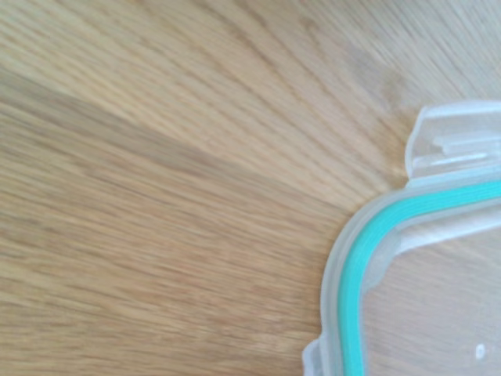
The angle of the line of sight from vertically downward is 27°.
